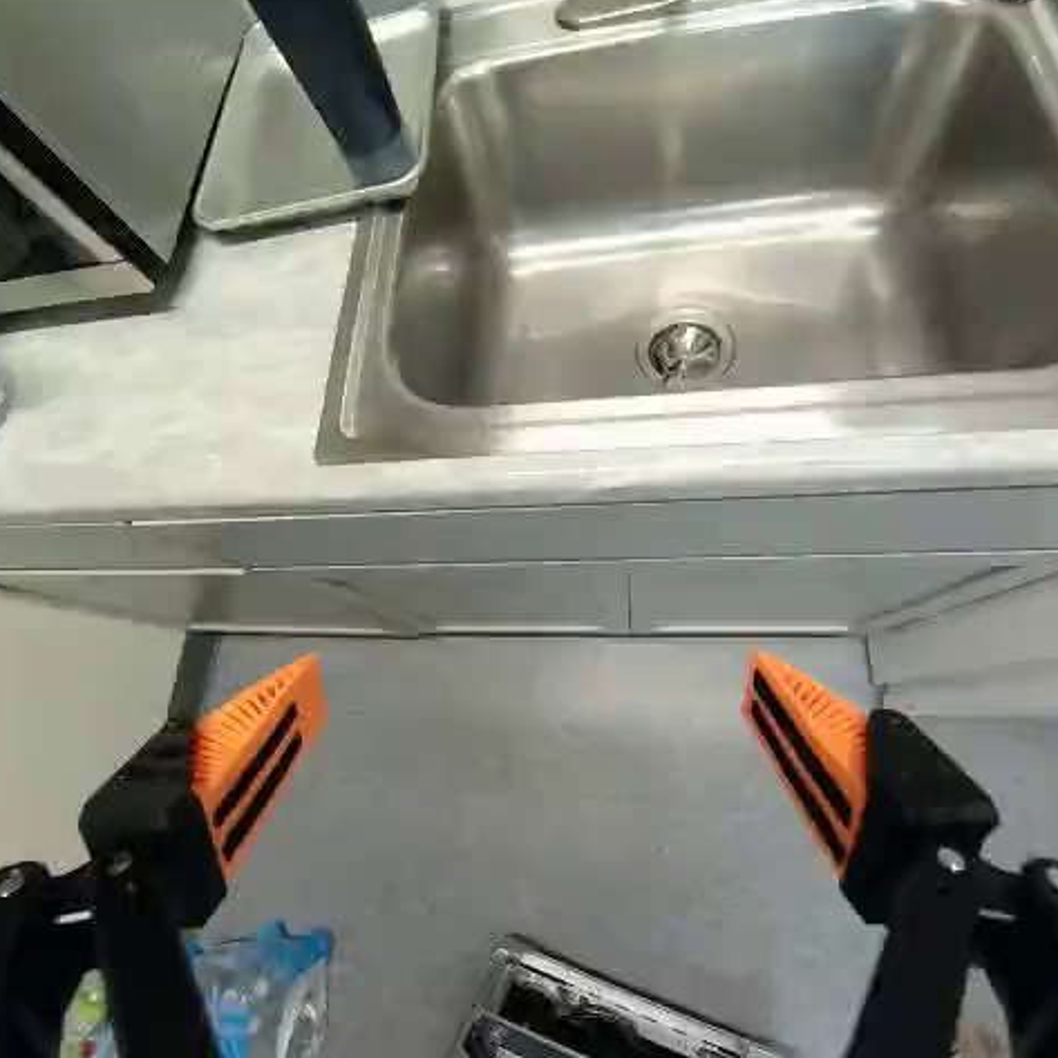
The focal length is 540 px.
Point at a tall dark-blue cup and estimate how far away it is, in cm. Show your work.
Location: (327, 79)
Endpoints: (309, 98), (381, 57)
Apparent size = √((381 − 309)² + (98 − 57)²) = 83 px
Physical size ≈ 5.5 cm
Distance from the camera = focal length × physical size ÷ apparent size = 540 × 5.5 ÷ 83 = 35.8 cm
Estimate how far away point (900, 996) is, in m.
0.082
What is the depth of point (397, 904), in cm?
88.1
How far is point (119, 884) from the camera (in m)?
0.099
